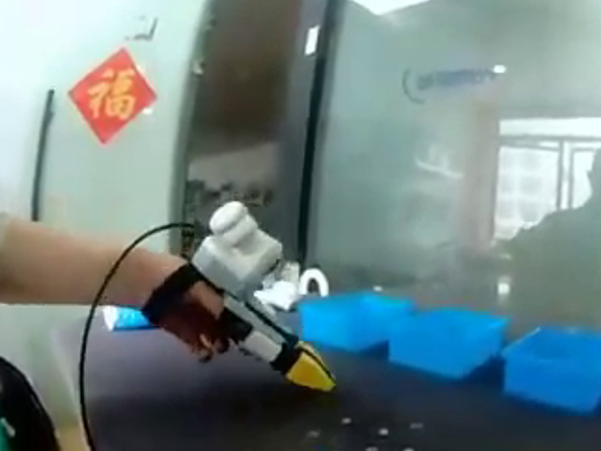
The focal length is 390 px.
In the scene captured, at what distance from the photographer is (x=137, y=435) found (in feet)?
0.943

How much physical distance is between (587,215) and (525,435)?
1.605 ft

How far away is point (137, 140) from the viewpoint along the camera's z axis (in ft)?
5.651

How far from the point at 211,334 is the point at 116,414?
0.422 ft

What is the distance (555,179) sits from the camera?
62.1 cm

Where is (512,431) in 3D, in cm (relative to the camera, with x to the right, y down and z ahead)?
(17.6, 18.0, 27.4)

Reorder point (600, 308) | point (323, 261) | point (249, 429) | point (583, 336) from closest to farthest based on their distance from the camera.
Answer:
point (249, 429) < point (583, 336) < point (600, 308) < point (323, 261)

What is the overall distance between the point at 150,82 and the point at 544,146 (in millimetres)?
1695

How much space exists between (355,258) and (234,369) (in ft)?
1.922

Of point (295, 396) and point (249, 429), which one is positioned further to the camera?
point (295, 396)

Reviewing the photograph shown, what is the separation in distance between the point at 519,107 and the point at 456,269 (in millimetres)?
367

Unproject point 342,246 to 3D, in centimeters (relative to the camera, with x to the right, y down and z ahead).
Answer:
(10.9, 5.6, 102.8)

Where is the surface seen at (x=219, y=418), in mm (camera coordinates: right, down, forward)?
(-84, 170, 331)

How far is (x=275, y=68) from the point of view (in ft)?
4.535

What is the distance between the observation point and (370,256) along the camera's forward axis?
3.136 ft

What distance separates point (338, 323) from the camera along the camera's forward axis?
21.64 inches

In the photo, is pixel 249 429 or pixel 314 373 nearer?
pixel 249 429

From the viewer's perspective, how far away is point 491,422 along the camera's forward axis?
29.9 centimetres

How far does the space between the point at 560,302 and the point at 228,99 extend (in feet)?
4.780

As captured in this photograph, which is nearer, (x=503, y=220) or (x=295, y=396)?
(x=295, y=396)

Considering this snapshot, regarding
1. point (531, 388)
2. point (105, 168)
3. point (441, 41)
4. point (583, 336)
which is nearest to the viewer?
point (531, 388)

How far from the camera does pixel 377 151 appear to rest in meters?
0.948

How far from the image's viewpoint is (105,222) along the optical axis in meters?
1.670
